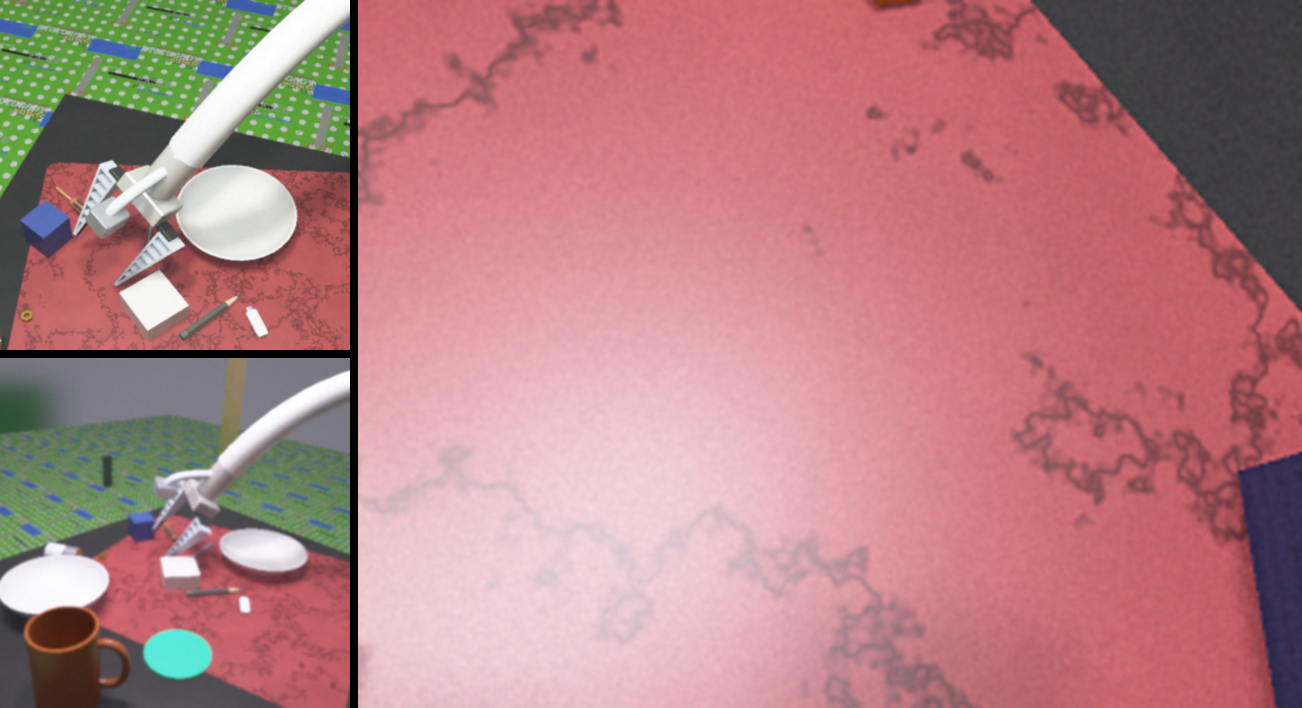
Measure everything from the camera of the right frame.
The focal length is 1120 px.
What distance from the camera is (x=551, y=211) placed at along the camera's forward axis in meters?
0.150

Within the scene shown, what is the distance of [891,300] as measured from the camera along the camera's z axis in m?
0.158

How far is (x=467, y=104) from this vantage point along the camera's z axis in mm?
151

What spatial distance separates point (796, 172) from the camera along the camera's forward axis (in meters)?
0.160

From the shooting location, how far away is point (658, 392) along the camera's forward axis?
0.481ft

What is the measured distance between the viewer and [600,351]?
0.146 metres

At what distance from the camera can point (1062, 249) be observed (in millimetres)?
167

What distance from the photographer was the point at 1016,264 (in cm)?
16.4

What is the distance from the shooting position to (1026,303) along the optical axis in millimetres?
163
